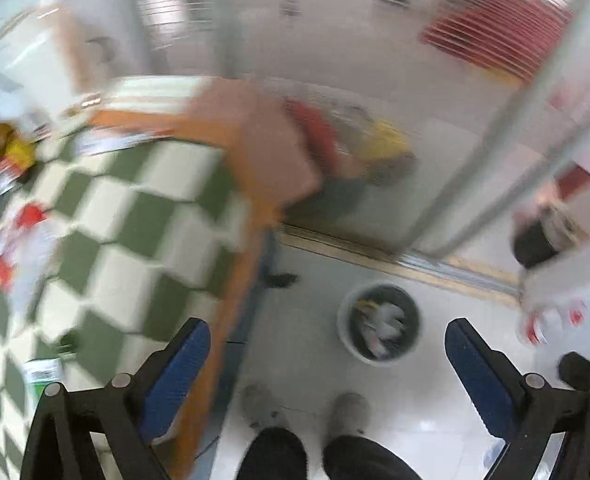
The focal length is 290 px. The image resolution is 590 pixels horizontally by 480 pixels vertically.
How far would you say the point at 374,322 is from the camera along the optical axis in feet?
2.67

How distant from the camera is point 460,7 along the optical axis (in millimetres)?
233

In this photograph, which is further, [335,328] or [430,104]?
[335,328]

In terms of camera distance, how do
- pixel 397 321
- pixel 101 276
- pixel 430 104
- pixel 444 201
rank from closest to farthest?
pixel 101 276
pixel 430 104
pixel 444 201
pixel 397 321

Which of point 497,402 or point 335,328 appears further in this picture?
point 335,328

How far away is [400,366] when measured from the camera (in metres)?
0.92

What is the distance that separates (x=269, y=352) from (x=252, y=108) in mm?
825

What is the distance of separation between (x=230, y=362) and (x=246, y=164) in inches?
21.62

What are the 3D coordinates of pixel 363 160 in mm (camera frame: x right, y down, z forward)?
(155, -182, 619)

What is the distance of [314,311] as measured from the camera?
1.00 metres

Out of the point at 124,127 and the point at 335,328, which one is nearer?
the point at 124,127

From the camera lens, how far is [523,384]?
0.189 feet

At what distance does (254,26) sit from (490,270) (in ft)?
4.06

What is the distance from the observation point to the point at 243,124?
0.34 meters

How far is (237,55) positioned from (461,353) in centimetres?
56.2

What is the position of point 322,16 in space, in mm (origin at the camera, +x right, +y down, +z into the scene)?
(31, -337, 333)

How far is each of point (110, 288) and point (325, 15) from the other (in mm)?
462

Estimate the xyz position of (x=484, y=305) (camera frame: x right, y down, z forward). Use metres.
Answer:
(0.784, 0.280, 0.985)

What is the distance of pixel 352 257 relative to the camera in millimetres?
1069

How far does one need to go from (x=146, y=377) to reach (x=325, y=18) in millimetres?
466

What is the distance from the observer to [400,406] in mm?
865

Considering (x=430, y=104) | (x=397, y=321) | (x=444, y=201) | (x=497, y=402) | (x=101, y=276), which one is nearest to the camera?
(x=497, y=402)

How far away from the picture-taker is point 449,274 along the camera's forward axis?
1036 millimetres
